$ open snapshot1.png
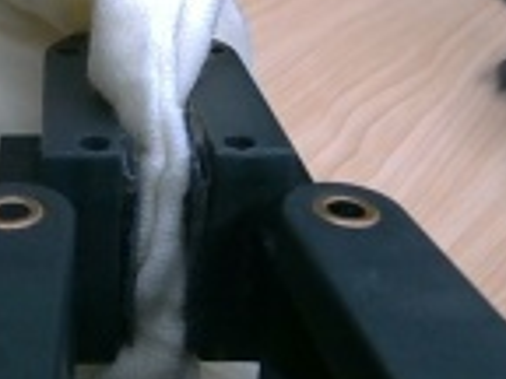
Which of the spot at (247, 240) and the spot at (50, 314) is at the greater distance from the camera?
the spot at (247, 240)
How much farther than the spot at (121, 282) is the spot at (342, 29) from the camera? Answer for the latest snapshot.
45.5cm
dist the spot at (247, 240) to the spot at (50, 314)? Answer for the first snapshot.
3.1cm
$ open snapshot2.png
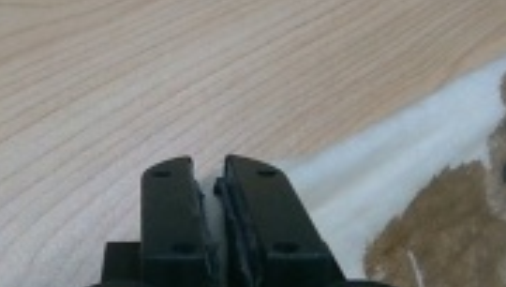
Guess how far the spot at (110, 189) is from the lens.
15.7cm
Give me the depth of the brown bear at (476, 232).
17.3cm
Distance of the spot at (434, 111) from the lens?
19.6cm
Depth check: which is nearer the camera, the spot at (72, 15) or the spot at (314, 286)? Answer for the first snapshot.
the spot at (314, 286)
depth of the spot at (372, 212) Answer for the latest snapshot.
17.0cm
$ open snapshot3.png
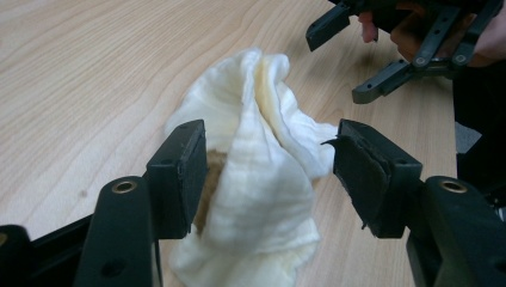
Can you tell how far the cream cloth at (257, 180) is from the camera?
11.2cm
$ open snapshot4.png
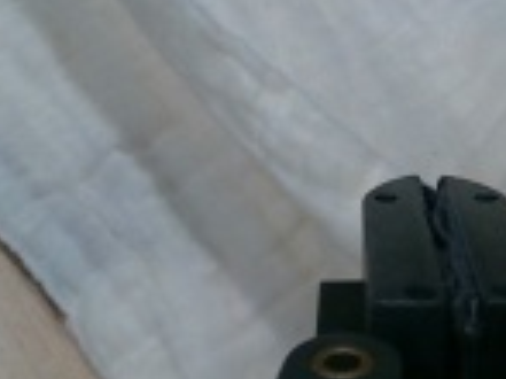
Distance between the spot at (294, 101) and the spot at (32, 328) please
6.9cm
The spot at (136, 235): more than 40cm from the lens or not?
no
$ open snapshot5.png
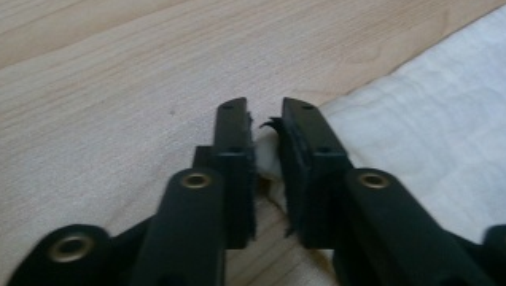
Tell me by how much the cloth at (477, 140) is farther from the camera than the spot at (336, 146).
4.3cm
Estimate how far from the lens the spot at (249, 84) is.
12.2cm
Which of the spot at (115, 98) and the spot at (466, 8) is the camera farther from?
the spot at (466, 8)
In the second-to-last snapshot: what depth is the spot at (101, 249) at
16.0cm
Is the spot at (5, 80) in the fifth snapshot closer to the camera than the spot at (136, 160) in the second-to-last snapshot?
yes
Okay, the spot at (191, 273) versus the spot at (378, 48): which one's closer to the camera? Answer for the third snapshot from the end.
the spot at (191, 273)
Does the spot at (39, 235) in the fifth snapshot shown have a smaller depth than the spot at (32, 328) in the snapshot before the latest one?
yes
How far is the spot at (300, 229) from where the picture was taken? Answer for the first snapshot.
7.6cm
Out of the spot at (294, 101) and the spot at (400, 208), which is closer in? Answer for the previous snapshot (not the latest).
the spot at (400, 208)
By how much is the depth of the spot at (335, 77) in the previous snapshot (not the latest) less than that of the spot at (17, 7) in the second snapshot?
2.5cm
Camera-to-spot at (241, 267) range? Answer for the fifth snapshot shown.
10.1cm
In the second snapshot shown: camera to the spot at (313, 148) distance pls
17.9cm
